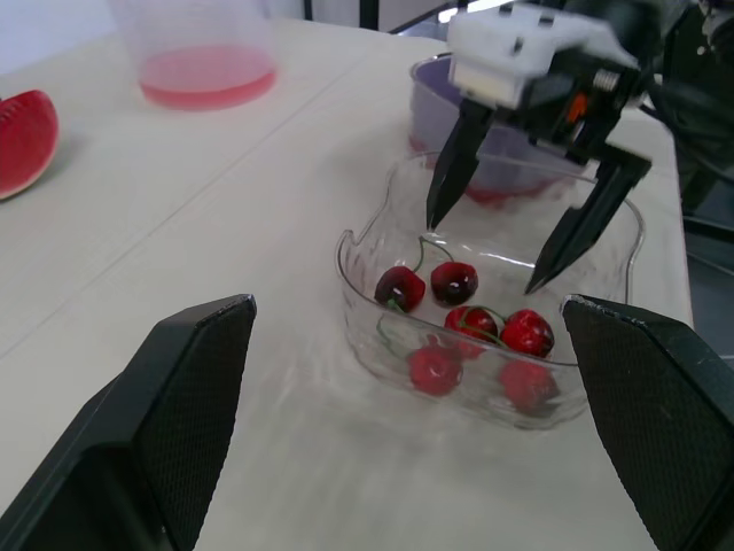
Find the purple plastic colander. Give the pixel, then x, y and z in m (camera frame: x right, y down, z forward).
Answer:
(427, 115), at (0.049, -0.136, 0.369)

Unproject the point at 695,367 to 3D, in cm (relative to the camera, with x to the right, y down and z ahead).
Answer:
(4.8, 1.3, 6.5)

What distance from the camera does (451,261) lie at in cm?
32.5

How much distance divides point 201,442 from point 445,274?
23.6 cm

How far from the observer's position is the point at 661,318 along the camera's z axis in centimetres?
7.5

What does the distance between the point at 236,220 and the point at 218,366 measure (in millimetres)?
295

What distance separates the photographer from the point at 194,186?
38.9 centimetres

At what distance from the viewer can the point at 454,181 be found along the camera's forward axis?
29.0 cm

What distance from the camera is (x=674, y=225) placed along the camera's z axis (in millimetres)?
368

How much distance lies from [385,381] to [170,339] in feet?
0.634

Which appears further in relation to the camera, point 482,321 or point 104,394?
point 482,321

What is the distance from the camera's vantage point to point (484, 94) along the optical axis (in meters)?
0.184

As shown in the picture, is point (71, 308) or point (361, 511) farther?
point (71, 308)

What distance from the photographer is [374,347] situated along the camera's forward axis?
26.7cm

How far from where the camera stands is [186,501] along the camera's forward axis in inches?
2.60

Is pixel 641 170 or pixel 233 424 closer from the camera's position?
pixel 233 424

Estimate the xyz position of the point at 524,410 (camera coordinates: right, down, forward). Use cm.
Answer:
(8.4, 6.9, 23.9)

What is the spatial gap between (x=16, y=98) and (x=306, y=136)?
0.245 meters

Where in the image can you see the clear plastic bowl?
(384, 357)
